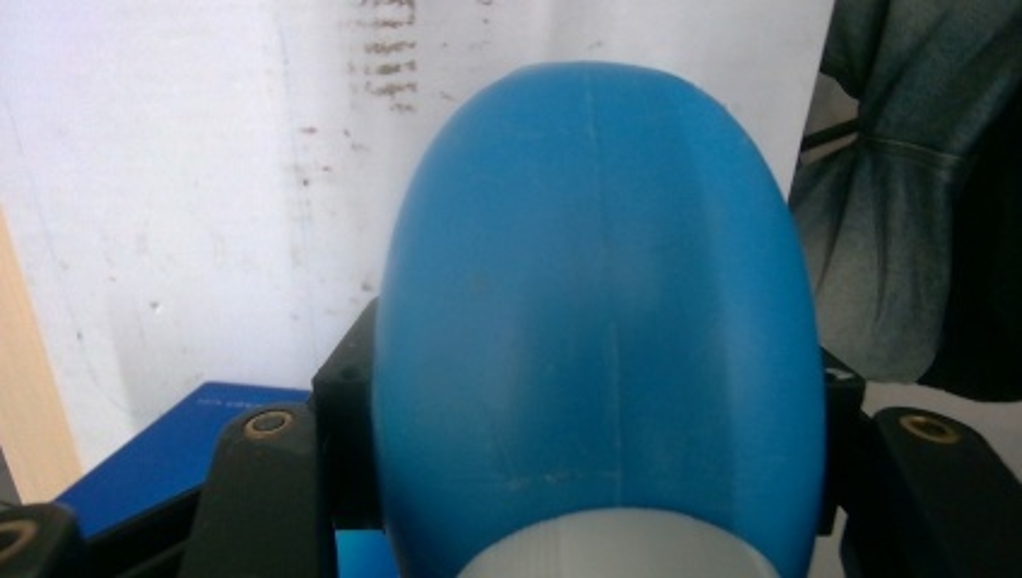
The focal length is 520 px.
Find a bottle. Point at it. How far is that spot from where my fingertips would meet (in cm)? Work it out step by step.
Where the fingertips would meet: pixel (558, 319), depth: about 11.2 cm
Bottle: pixel (596, 316), depth: about 6.5 cm
Ahead = object depth - fingertip depth = 6.5 - 11.2 = -4.7 cm
Right of the fingertips: about 0.0 cm
Down from the fingertips: about -0.3 cm
Straight-line distance = sqrt(ahead^2 + right^2 + down^2) = sqrt((-4.7)^2 + 0.0^2 + (-0.3)^2) = 4.7 cm
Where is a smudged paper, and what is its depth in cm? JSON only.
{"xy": [181, 181], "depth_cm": 33.2}
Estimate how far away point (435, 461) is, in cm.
6.6
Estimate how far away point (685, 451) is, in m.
0.063
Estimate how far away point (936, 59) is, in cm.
38.7
